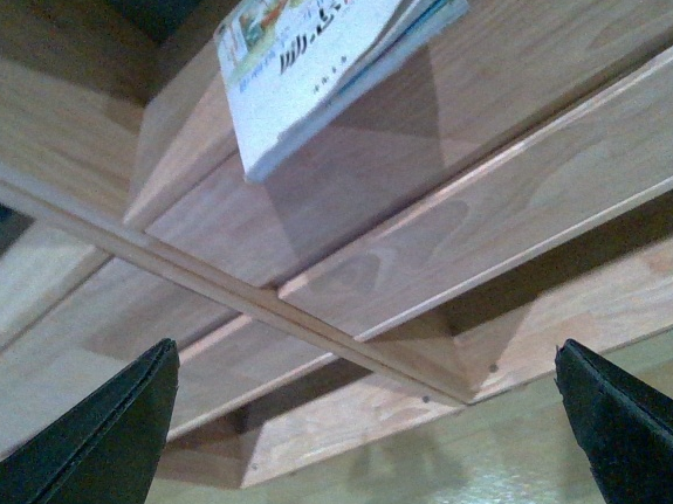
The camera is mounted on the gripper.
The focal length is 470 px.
Tell me the distance between the spot at (281, 73) and the spot at (369, 447). In millimetres, please. Roughly is fine. Answer in JSON.
Answer:
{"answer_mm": 875}
What is the distance between the camera and the spot at (663, 122)? In millimetres, please. Roughly is fine. Answer in JSON.
Answer:
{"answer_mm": 375}
How far is the spot at (610, 193) from me, looking through this camera? In millimetres, please. Roughly is fine. Answer in JSON.
Answer:
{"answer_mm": 438}
Which lies at a shorter distance from the camera: the spot at (369, 447) or the spot at (263, 52)? Answer in JSON.
Answer:
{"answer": "spot at (263, 52)"}
Note to self: check how much farther the spot at (438, 151) is from the camera than the spot at (644, 406). In millimetres, please. Roughly is fine. Answer in JSON.
Answer:
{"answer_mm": 283}
Estimate the camera's range to the spot at (281, 73). In millimetres, please. Roughly is fine. Answer in JSON.
Answer:
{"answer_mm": 277}
What is the true 3D distance from the spot at (438, 151) to the spot at (610, 193)? In millimetres, please. Roughly is fine. Answer in JSON.
Answer:
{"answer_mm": 195}
